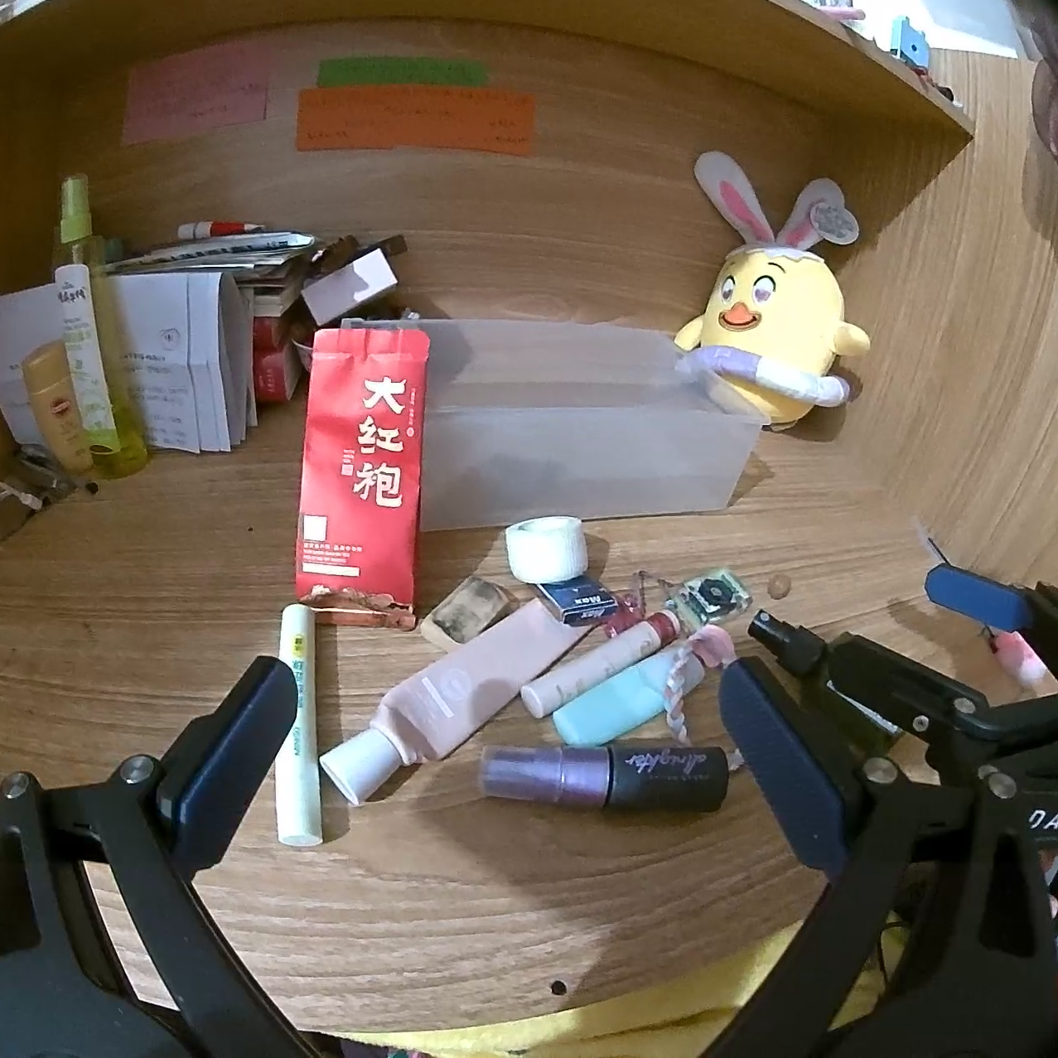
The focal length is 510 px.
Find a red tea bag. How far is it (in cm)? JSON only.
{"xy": [368, 375], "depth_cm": 21.0}
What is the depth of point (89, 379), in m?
0.24
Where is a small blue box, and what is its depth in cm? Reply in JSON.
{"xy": [580, 600], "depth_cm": 22.3}
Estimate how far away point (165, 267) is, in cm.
26.7
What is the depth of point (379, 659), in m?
0.21
